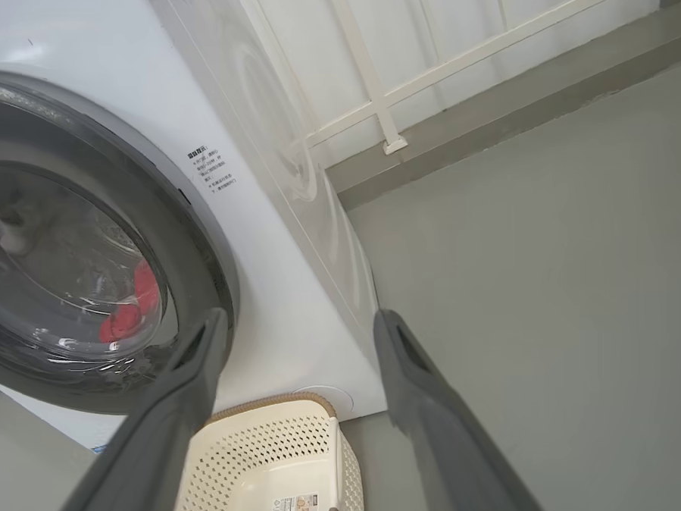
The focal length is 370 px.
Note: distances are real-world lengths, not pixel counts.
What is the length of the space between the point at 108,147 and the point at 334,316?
31.0cm

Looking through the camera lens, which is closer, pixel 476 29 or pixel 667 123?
pixel 667 123

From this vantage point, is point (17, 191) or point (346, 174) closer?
point (17, 191)

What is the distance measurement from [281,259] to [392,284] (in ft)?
1.605

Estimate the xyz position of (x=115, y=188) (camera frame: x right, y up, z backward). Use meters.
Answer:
(-0.205, 0.063, -0.319)

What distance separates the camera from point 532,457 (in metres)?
0.481

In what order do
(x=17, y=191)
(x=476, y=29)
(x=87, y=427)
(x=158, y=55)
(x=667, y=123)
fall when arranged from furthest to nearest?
(x=476, y=29) → (x=667, y=123) → (x=87, y=427) → (x=17, y=191) → (x=158, y=55)

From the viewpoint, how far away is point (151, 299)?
516mm

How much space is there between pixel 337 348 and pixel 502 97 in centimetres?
106.3

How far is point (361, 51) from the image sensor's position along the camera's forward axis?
1135 millimetres

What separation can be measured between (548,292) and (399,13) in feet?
2.986

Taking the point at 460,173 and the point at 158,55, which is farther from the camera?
the point at 460,173

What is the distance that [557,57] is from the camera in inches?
50.21

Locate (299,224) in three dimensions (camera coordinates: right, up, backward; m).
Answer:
(-0.051, 0.037, -0.449)

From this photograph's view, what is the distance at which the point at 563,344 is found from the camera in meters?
0.592

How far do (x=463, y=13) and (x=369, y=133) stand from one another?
1.337 ft

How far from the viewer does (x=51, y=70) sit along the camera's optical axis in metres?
0.307

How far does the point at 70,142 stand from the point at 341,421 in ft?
1.767

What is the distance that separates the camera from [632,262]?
25.99 inches

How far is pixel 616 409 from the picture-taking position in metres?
0.489

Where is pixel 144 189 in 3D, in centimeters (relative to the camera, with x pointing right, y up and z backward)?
(-17.6, 6.0, -31.6)

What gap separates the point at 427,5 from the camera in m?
1.134

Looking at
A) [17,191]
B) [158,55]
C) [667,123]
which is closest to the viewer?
[158,55]
